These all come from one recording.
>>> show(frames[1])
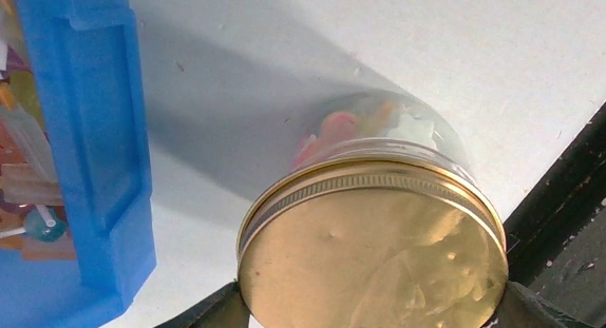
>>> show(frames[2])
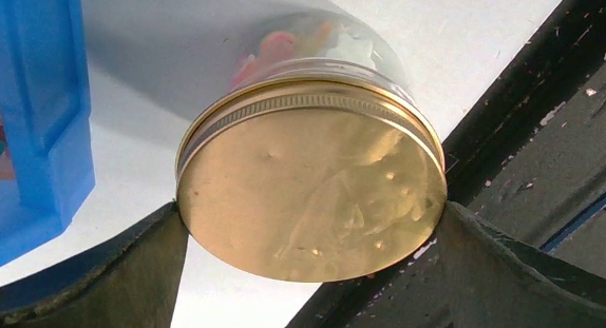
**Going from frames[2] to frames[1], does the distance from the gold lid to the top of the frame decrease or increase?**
increase

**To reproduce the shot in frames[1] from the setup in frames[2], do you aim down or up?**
up

